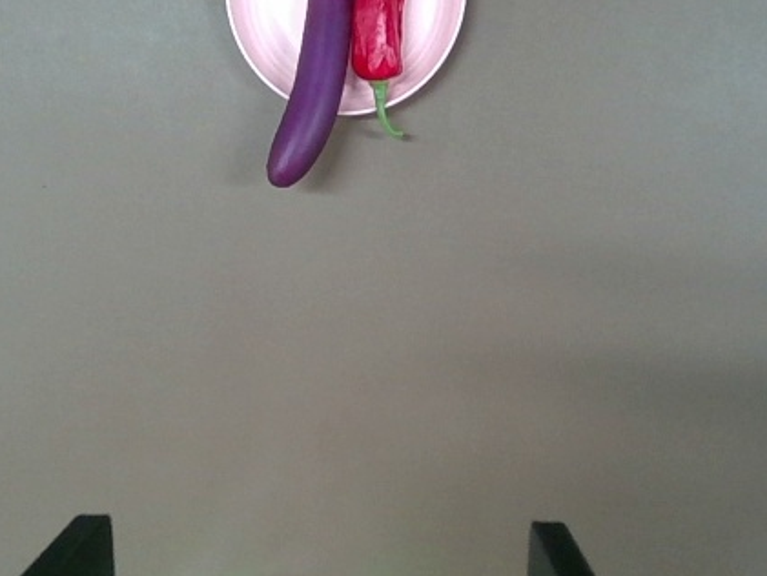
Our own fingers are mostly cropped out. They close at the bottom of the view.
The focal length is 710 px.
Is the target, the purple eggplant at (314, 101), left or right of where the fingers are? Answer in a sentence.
For the purple eggplant, it's left.
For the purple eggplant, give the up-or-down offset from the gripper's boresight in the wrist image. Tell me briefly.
180 millimetres up in the wrist view.
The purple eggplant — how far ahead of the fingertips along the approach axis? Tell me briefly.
Roughly 406 millimetres ahead of the tips.
